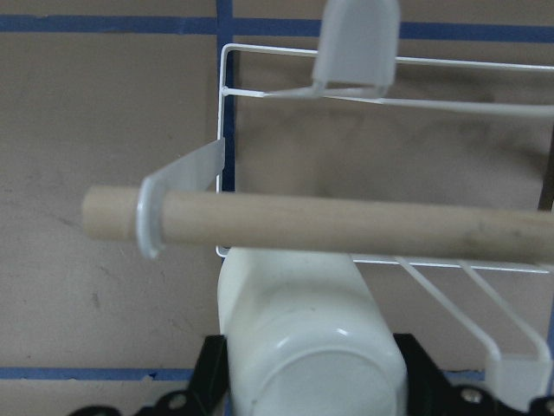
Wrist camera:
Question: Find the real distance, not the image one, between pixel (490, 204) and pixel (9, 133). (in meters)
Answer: 0.319 meters

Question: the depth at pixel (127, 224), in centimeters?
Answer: 9.1 centimeters

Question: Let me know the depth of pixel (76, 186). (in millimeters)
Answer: 265 millimeters

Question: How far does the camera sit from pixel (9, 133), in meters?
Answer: 0.257 meters

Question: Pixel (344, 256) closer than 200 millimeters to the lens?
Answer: yes

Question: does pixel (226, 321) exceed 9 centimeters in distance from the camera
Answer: yes

